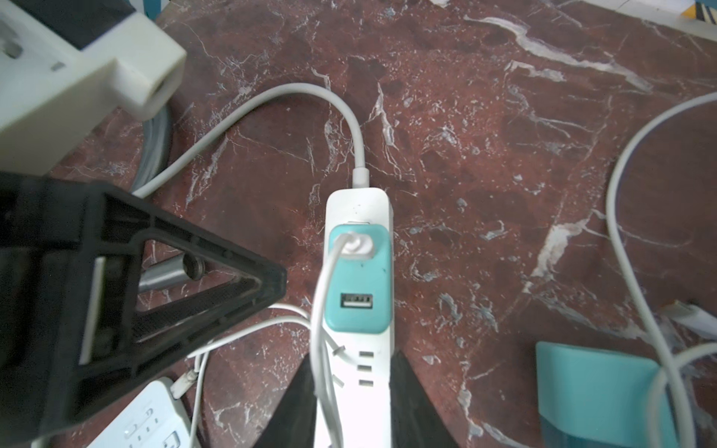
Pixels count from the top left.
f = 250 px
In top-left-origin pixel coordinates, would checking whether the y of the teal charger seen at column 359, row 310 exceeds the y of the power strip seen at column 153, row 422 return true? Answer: no
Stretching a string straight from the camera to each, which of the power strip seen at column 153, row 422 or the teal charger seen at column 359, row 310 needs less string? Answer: the teal charger
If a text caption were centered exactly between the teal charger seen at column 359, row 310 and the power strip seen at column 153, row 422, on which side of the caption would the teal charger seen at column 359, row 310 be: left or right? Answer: right
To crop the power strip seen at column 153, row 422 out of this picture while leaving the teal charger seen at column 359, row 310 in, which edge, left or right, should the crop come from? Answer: left
